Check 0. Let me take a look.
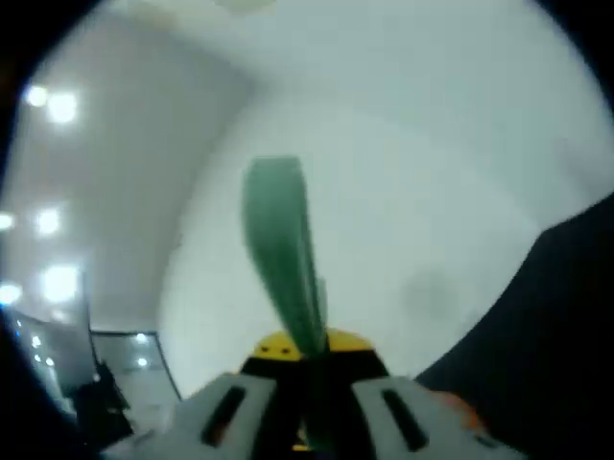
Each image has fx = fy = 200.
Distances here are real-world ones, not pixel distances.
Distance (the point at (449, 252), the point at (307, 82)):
847 millimetres.
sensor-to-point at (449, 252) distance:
452 millimetres.
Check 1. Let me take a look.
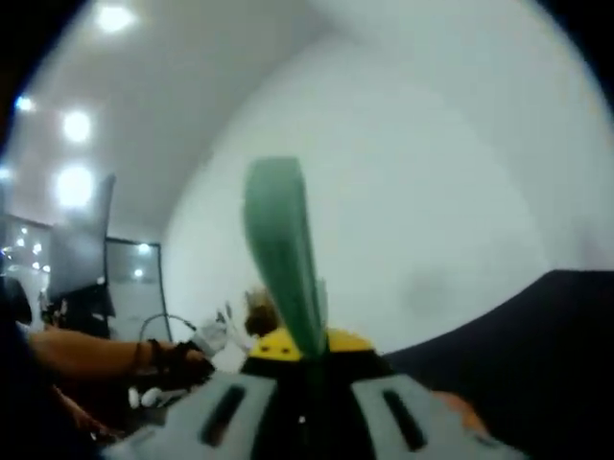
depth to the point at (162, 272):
2079 millimetres.
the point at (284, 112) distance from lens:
934 millimetres.
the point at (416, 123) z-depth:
535 millimetres.
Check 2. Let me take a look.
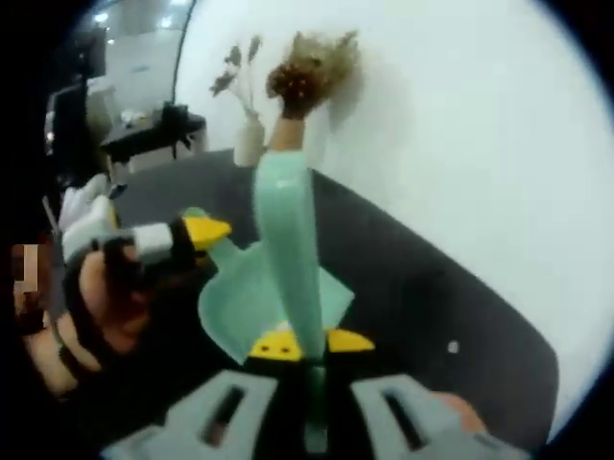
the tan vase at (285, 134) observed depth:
365 millimetres.
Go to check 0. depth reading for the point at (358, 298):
575 millimetres.
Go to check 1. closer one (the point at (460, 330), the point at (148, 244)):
The point at (460, 330).
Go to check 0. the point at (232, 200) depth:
1023 millimetres.
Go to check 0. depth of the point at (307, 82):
705 millimetres.
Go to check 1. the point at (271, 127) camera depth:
979 millimetres.
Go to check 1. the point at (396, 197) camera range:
562 millimetres.
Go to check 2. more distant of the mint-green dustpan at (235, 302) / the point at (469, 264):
The point at (469, 264).
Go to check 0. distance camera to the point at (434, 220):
488 millimetres.
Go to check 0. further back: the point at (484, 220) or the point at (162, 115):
The point at (162, 115).
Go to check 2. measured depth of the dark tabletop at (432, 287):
272 millimetres.
